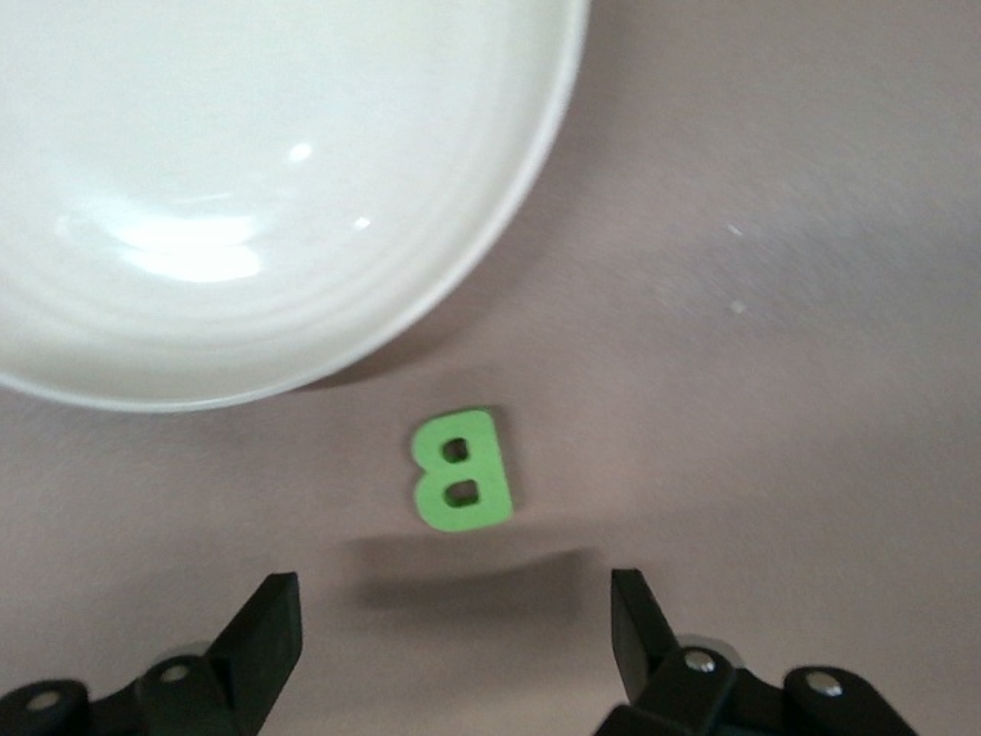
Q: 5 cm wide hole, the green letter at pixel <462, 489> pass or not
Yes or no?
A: Yes
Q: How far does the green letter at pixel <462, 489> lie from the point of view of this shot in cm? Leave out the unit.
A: 16.5
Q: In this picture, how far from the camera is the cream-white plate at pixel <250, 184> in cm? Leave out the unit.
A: 15.7
